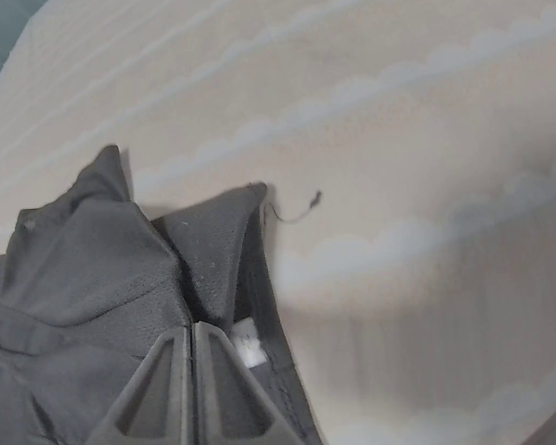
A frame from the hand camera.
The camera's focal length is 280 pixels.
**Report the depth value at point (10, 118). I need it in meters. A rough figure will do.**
0.36 m

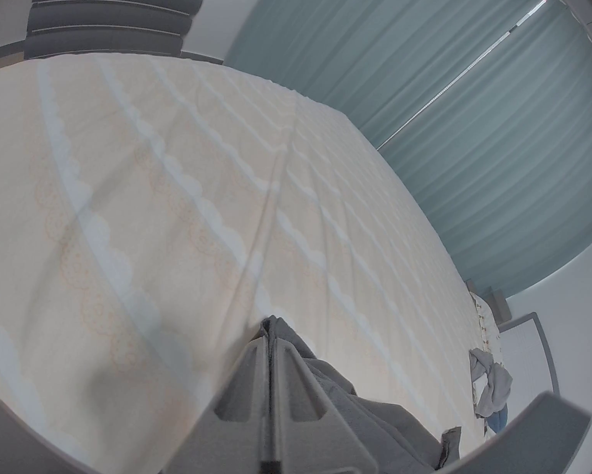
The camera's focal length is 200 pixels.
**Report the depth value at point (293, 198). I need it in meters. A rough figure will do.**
0.23 m

